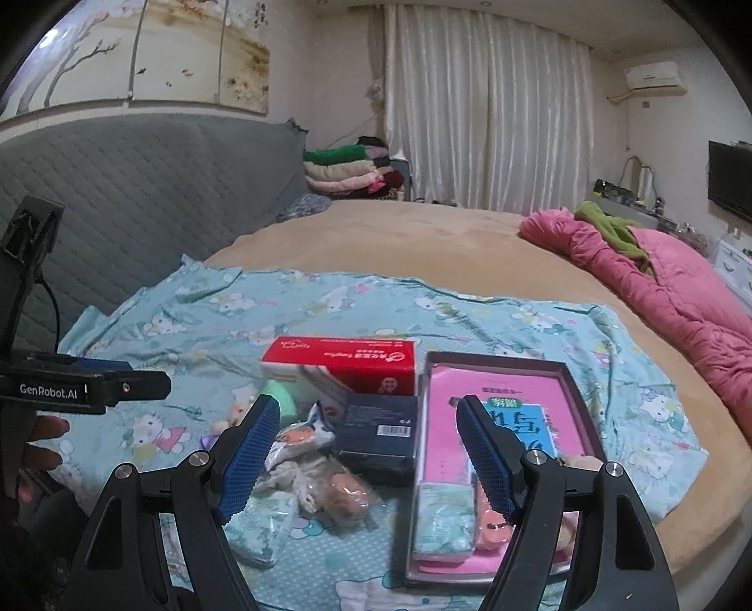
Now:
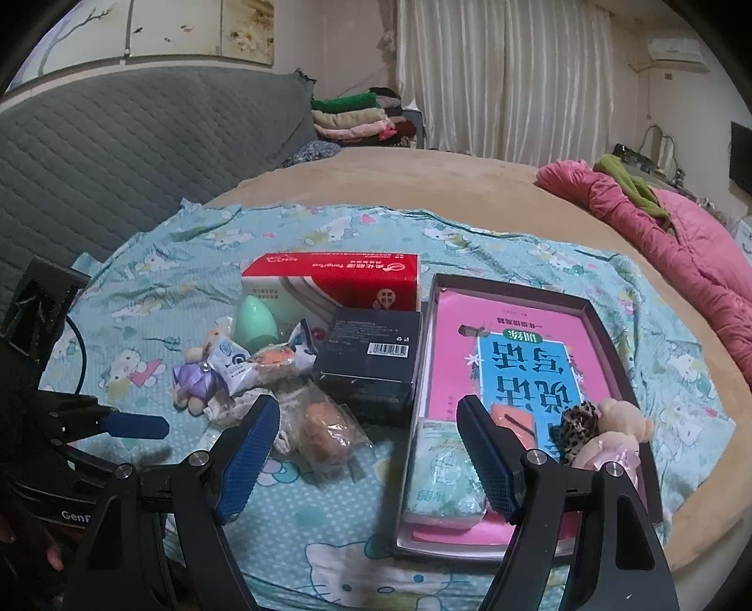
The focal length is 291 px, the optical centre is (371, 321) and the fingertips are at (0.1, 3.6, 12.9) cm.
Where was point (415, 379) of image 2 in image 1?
[415, 452]
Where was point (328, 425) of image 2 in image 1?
[350, 492]
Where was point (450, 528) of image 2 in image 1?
[448, 562]
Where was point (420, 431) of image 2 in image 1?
[420, 492]
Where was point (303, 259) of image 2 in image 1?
[315, 346]
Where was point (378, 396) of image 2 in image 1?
[386, 466]
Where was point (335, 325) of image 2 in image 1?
[349, 410]
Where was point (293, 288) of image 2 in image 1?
[308, 374]
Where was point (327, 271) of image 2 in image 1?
[339, 361]
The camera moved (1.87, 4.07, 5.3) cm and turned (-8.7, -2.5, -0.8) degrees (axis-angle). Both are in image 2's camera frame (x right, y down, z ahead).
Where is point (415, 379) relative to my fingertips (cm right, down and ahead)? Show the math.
Match in image 1: (415, 452)
Lens distortion: too large to triangulate
Estimated depth: about 19.4 cm
Right of the camera = (x - centre x) * depth / focal length = (415 - 371) * 19.4 / 291 = 2.9 cm
Down from the camera = (y - centre y) * depth / focal length = (379 - 321) * 19.4 / 291 = 3.9 cm
From the fingertips = (right, down, depth) - fingertips = (2.9, 3.9, 19.4) - (0.1, 3.6, 12.9) = (2.8, 0.3, 6.5) cm
Between the fingers? no
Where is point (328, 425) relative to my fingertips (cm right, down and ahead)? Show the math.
Match in image 1: (350, 492)
Lens distortion: noticeable, but triangulation still works here
Corrected for the turn = (350, 492) rotated by (8.7, 2.5, 0.8) degrees = (362, 437)
Disparity in x = 362 - 328 = 34 px
Pixels from centre = 362 - 371 = -9 px
Depth = (focal length * move right - pixels from centre * move ahead) / disparity = (291 * 1.87 - (-9) * 5.3) / 34 = (544.17 - (-47.7)) / 34 = 591.87 / 34 = 17.4 cm
Right of the camera: about -2.7 cm
Down from the camera: about 6.5 cm
From the fingertips = (right, down, depth) - fingertips = (-2.7, 6.5, 17.4) - (0.1, 3.6, 12.9) = (-2.8, 2.9, 4.5) cm
Between the fingers? no
